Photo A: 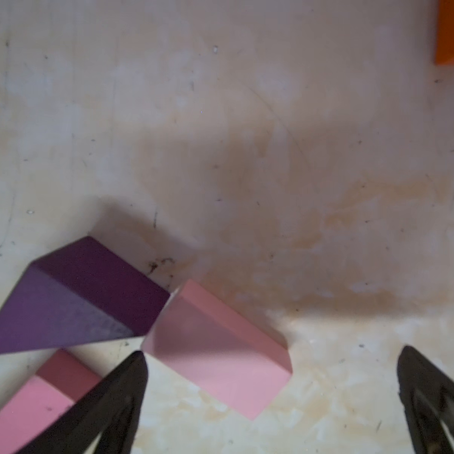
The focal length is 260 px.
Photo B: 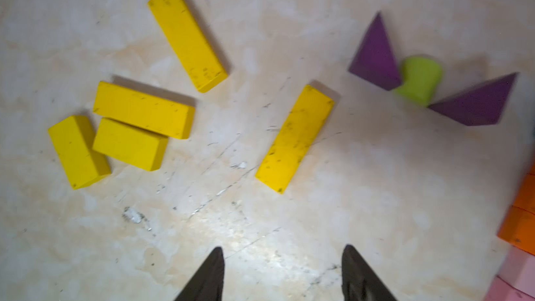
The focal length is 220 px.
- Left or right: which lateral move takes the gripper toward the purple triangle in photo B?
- Right
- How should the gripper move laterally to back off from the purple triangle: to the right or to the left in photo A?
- Right
